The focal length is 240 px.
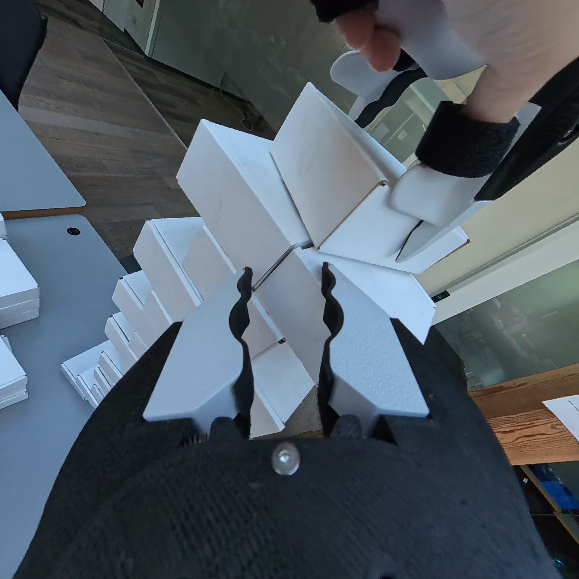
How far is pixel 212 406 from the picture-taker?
0.214ft

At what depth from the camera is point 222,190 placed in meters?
0.166

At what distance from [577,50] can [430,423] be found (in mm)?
110

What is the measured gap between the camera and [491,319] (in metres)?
1.880

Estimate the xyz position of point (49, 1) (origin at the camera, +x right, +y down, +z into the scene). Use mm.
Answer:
(-2727, -3272, 2758)

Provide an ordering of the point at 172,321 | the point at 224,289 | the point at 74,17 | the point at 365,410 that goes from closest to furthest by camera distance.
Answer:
the point at 365,410 → the point at 224,289 → the point at 172,321 → the point at 74,17

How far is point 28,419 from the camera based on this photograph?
570mm

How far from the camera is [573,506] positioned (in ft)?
6.760

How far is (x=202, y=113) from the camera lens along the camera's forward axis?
3.615 metres

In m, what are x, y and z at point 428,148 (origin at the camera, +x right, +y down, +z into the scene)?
(0.063, -0.064, 0.111)

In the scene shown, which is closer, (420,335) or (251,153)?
(251,153)

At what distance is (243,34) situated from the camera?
2.197m

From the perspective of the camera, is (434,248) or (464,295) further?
(464,295)

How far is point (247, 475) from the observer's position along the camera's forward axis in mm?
48

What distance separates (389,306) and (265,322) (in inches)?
3.60

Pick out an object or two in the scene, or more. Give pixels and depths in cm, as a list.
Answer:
- wooden shelf (517, 423): 73.8 cm
- grey table (47, 282): 73.3 cm

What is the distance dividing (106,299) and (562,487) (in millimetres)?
3592

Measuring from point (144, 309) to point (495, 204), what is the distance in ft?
7.125
